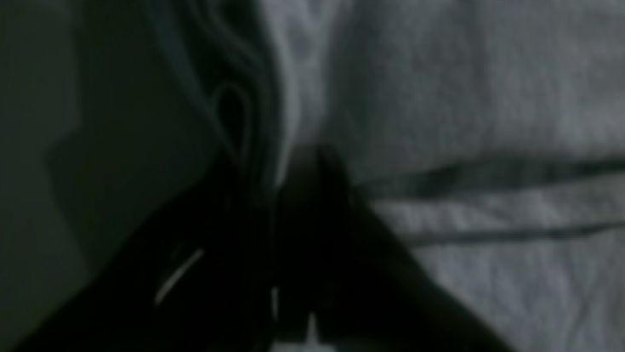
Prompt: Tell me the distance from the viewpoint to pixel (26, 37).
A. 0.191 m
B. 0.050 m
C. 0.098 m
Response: C. 0.098 m

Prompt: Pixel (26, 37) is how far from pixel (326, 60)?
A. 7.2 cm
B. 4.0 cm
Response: A. 7.2 cm

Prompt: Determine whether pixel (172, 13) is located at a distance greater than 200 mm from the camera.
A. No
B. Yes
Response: A. No

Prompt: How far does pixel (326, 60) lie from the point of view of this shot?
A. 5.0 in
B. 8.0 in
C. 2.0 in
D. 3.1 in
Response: A. 5.0 in

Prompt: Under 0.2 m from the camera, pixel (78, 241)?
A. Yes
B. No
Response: A. Yes

